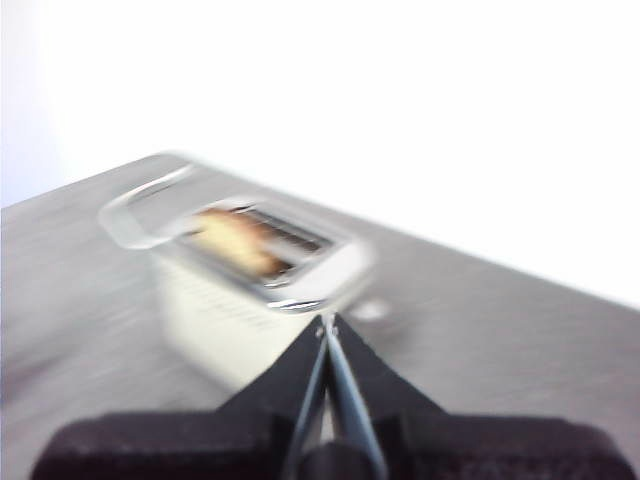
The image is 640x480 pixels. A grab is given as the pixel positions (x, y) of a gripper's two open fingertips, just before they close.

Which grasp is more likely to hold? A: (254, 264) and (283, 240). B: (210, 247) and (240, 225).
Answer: B

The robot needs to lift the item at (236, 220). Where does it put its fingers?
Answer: [[190, 231], [266, 239]]

